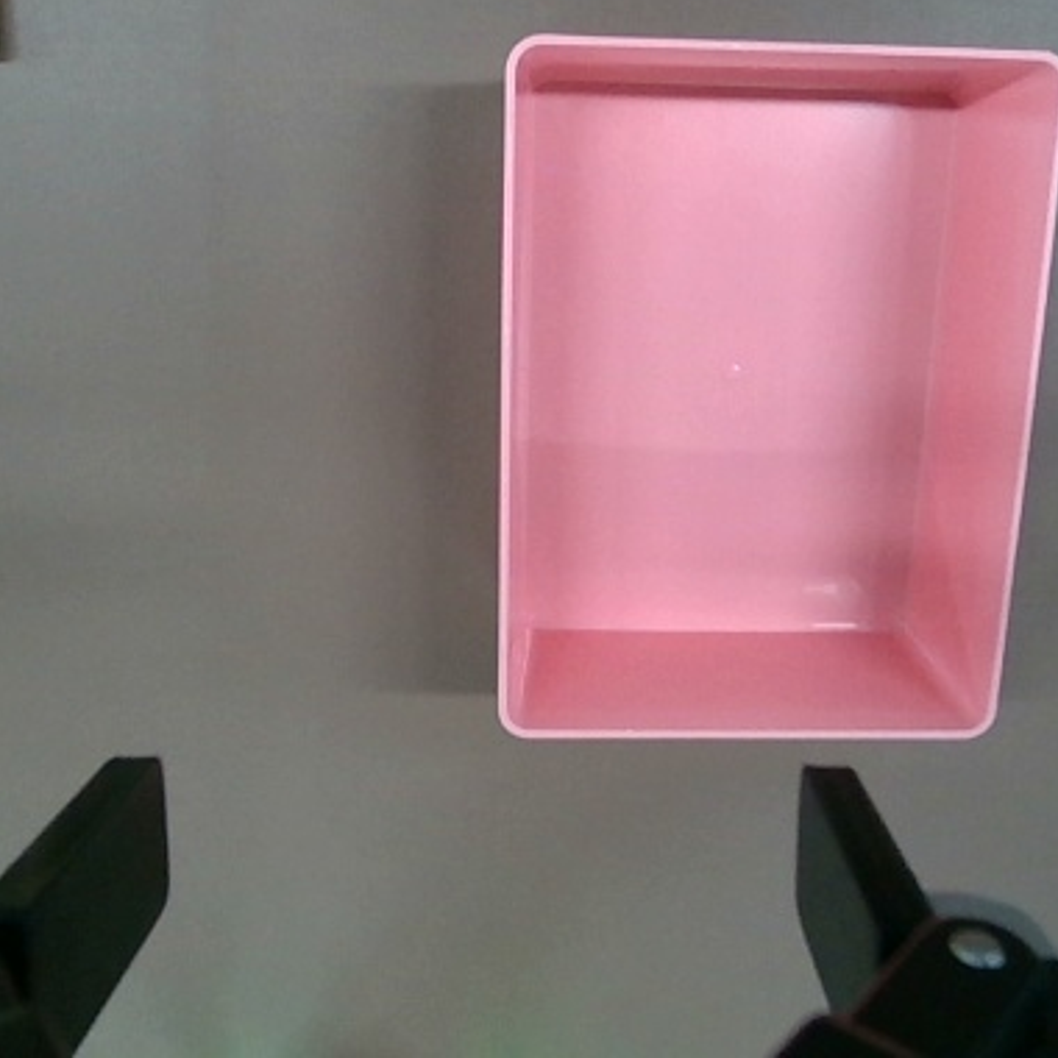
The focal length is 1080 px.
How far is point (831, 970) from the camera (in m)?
0.128
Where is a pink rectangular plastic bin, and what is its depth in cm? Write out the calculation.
Position in the image: (783, 249)
Endpoints: (505, 386), (1031, 394)
Apparent span = √((1031 - 505)² + (394 - 386)²) = 526 px
Actual span ≈ 26.0 cm
Distance from the camera = focal length × actual span / apparent span = 1080 × 26.0 / 526 = 53.4 cm
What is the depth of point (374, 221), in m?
0.557
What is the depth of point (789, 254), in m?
0.568
